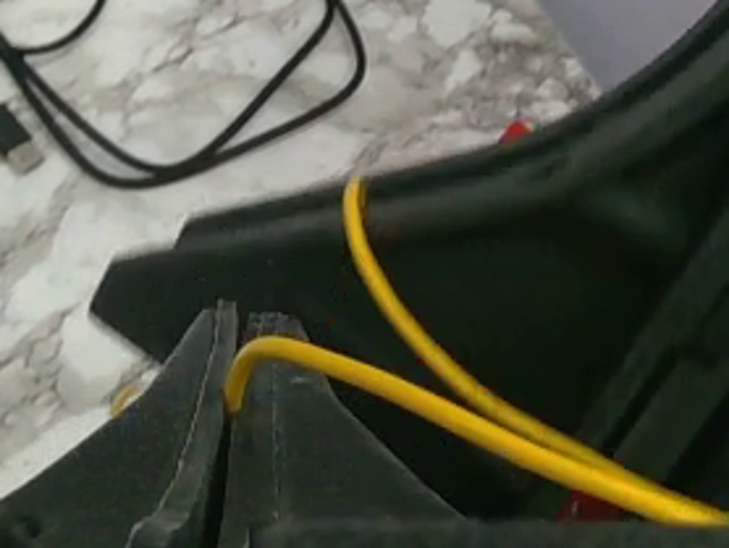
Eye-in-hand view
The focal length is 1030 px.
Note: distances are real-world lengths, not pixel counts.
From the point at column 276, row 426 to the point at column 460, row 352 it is 0.066 m.
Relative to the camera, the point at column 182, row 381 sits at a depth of 0.111 m.
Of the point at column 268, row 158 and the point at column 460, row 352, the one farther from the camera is the point at column 268, row 158.
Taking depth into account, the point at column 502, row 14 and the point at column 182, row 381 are 0.657 m apart.
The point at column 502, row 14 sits 0.727 m from the camera.
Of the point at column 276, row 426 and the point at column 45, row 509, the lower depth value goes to the point at column 45, row 509.
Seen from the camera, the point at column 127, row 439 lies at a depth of 0.094 m.
